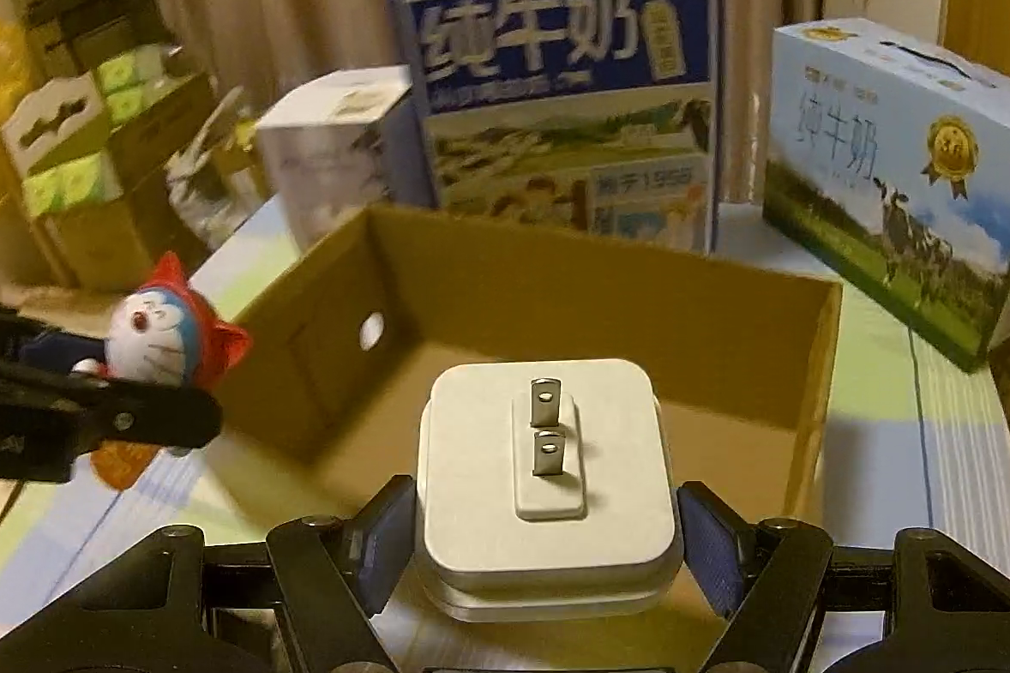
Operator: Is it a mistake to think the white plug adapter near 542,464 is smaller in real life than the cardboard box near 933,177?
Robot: no
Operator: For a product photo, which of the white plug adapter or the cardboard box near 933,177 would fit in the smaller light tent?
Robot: the white plug adapter
